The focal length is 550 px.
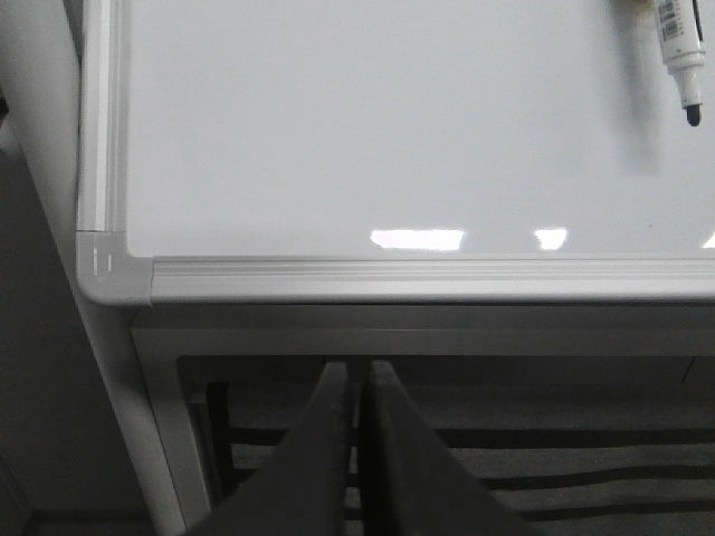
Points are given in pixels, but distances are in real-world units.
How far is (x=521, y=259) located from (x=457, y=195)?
3.9 cm

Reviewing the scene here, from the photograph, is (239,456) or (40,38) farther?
(239,456)

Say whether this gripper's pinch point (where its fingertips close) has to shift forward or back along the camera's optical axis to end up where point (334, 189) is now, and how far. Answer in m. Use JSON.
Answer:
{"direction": "forward", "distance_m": 0.124}

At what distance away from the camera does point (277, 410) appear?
0.34 m

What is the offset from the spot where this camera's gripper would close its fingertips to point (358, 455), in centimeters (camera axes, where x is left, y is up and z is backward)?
(0.0, -0.9, 0.7)

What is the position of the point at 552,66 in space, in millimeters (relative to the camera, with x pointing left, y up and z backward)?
(-83, 77, -238)

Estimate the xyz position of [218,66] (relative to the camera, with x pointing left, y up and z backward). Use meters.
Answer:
(0.060, 0.077, -0.238)

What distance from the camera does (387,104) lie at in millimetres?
239

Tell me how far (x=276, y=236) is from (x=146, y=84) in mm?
85

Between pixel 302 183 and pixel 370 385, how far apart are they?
0.498 feet

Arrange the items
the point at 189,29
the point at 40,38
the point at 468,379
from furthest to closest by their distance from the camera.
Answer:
1. the point at 468,379
2. the point at 189,29
3. the point at 40,38

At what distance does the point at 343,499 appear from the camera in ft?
0.22

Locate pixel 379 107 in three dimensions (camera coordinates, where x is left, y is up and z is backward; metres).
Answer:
(-0.009, 0.060, -0.239)

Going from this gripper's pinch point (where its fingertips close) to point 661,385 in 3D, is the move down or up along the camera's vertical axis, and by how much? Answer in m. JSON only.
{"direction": "down", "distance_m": 0.049}

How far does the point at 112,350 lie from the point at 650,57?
288 mm

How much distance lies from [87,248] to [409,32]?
166mm

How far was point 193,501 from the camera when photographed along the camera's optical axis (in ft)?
1.28

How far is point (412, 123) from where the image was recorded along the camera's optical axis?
0.24 metres

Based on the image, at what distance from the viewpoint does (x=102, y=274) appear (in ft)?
0.77

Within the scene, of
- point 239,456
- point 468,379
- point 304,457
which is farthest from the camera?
point 239,456

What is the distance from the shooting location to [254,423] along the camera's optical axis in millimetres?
347

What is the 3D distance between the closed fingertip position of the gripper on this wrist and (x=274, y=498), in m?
0.05

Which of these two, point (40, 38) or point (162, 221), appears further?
point (162, 221)

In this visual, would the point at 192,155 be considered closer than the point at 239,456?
Yes

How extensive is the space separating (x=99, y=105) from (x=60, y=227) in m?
0.06

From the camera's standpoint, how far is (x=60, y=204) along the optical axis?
237 mm

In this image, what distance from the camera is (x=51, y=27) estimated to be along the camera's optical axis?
0.21m
